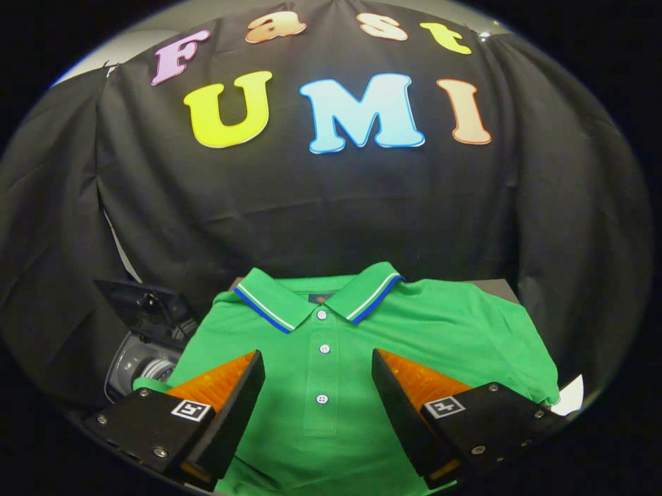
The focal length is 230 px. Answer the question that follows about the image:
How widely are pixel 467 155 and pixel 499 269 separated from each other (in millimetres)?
551

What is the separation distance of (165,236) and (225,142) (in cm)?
46.8

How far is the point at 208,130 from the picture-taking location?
1.981 ft

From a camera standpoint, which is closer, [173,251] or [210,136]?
[210,136]

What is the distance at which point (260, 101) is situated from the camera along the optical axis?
1.897ft

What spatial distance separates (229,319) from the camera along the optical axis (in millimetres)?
236

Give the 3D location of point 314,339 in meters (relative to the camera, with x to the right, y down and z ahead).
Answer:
(-0.015, 0.099, 0.201)

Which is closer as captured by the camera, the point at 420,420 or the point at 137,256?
the point at 420,420

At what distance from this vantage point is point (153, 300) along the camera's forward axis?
31.0 centimetres

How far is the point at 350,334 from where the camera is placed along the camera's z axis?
203 millimetres

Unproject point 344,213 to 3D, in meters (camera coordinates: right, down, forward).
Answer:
(0.043, -0.131, 0.754)

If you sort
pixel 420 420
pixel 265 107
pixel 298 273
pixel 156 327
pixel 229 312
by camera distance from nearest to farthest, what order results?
pixel 420 420 < pixel 229 312 < pixel 156 327 < pixel 265 107 < pixel 298 273

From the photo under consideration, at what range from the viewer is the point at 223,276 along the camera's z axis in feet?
2.78

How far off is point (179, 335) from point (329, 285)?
44.3 cm

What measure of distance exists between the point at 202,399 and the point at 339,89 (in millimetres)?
808

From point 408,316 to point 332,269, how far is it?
64.9 centimetres

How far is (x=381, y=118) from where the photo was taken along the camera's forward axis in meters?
0.58

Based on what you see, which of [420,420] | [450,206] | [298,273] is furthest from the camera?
[298,273]

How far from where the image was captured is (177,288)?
83.1cm

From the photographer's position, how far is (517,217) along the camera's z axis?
627 millimetres

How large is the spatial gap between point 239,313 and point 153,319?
42.5cm

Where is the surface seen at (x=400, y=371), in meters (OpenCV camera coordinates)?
(0.042, 0.083, 0.114)

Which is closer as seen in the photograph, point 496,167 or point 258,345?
point 258,345
